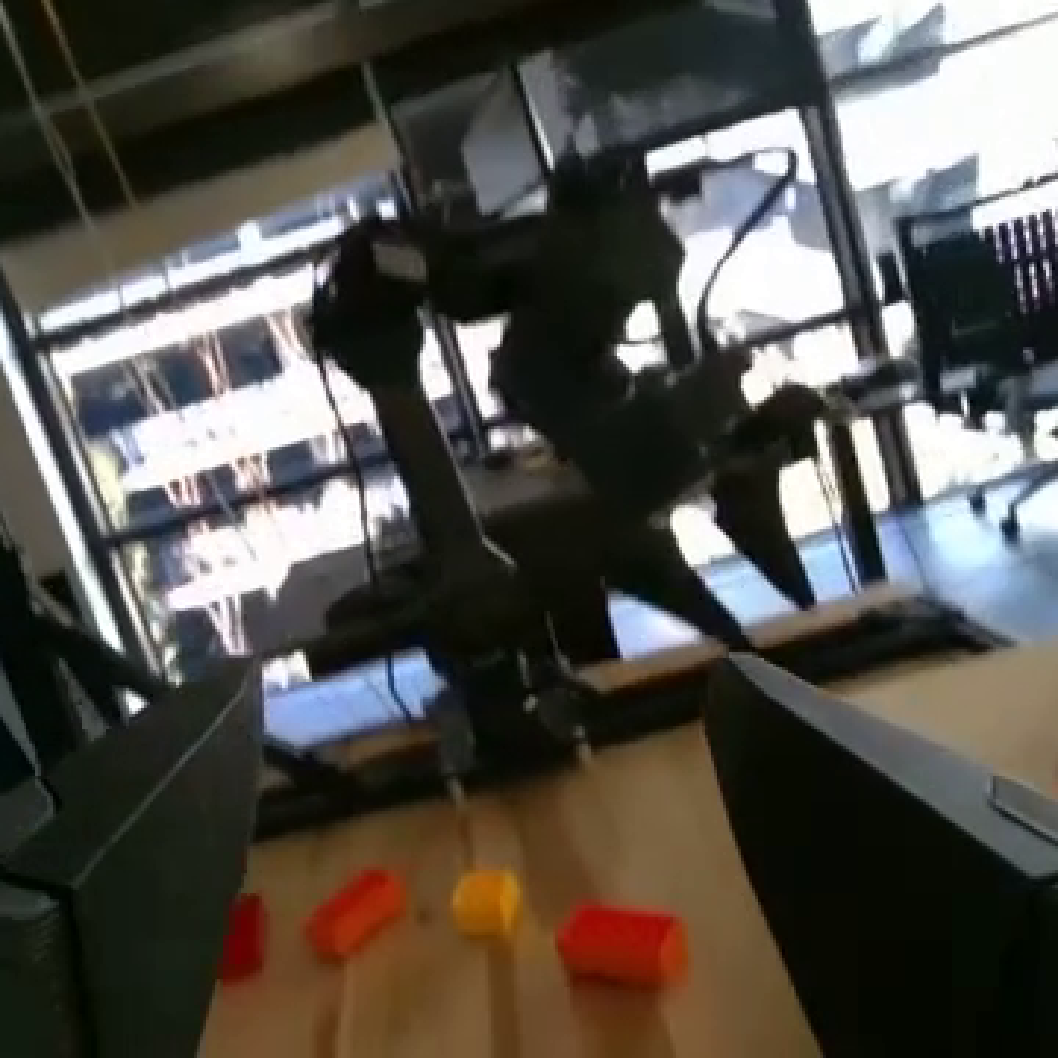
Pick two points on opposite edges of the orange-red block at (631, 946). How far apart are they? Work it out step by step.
True span ≈ 6.6 cm
Endpoints: (560, 936), (685, 954)
Span in the image = √((685 - 560)² + (954 - 936)²) = 126 px
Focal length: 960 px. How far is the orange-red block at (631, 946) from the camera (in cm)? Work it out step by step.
Distance = focal length · true span / span in the image = 960 · 6.6 / 126 = 50.3 cm
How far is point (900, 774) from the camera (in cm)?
7.5
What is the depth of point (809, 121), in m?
3.421
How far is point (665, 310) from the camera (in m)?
0.477
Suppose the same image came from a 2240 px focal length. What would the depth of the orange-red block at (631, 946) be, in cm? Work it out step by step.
Distance = focal length · true span / span in the image = 2240 · 6.6 / 126 = 117.3 cm
